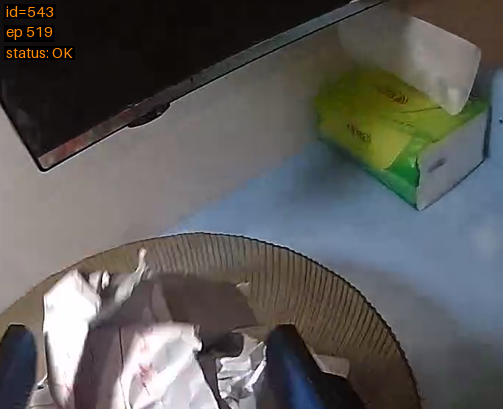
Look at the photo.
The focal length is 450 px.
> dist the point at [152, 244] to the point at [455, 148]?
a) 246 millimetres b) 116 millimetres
a
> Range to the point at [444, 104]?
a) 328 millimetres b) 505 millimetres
a
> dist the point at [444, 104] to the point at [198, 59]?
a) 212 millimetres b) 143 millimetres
a
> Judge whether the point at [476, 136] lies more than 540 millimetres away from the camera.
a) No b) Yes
a
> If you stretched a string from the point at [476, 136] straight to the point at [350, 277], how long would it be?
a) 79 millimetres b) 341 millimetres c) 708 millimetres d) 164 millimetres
d
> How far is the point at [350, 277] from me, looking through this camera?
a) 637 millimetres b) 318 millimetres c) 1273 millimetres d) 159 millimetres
b
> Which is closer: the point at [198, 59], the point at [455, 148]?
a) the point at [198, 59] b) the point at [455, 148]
a
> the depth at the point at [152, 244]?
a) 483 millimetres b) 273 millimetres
b
